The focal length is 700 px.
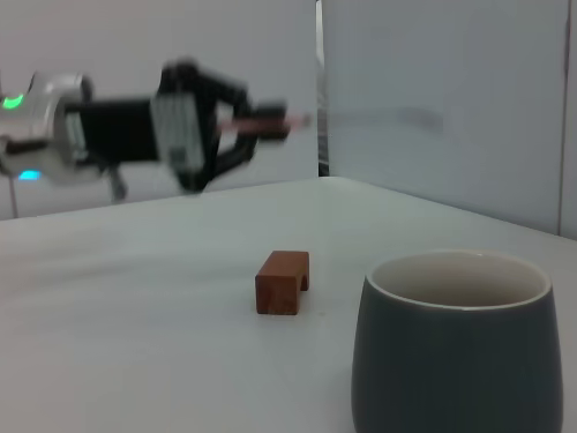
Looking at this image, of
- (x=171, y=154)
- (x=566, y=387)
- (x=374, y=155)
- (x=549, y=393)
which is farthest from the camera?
(x=374, y=155)

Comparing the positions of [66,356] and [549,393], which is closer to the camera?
[549,393]

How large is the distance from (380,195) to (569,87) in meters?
0.302

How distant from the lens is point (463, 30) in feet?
2.437

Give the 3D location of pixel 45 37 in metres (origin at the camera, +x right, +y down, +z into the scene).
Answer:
(-0.279, -0.206, 0.813)

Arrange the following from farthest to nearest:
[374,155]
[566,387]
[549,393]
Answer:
[374,155] > [566,387] > [549,393]

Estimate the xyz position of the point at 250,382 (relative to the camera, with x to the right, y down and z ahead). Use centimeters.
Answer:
(-2.2, 9.6, 40.9)

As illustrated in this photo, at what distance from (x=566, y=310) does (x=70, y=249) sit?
45.1 centimetres

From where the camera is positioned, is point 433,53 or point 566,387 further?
point 433,53

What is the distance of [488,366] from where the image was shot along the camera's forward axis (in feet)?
0.899

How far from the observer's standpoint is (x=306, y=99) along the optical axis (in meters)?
0.972

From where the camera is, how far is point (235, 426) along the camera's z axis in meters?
0.364

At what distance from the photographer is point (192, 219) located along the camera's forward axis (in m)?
0.789

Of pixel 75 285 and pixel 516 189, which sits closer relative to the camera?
pixel 75 285

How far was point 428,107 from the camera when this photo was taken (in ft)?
2.673

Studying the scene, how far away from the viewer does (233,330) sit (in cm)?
48.3

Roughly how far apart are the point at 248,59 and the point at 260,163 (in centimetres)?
14.2

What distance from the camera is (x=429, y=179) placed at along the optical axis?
2.749 feet

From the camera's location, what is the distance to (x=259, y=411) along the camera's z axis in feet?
1.240

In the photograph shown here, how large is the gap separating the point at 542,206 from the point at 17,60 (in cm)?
59.6

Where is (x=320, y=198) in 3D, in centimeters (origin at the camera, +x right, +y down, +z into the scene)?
(4.0, -2.4, 88.5)

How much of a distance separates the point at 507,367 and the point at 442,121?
55.8 cm

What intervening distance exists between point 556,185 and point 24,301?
48.9cm
